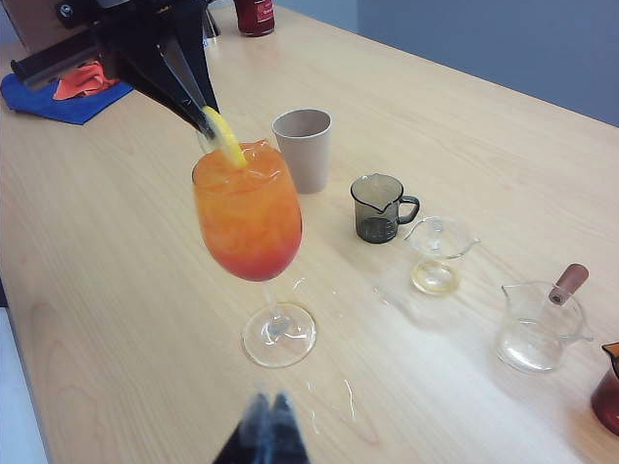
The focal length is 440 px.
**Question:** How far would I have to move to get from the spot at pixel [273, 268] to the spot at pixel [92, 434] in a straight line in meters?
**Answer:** 0.231m

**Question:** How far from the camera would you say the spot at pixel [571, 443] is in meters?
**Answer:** 0.345m

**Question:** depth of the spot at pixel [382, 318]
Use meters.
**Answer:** 0.448m

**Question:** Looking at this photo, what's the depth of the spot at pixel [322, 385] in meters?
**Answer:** 0.402m

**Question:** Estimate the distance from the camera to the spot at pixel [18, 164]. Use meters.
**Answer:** 0.739m

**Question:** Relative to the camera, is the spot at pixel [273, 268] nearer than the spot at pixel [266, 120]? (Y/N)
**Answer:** Y

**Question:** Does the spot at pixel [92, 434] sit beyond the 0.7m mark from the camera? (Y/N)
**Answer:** N

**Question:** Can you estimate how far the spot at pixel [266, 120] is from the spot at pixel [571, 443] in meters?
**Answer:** 0.617m

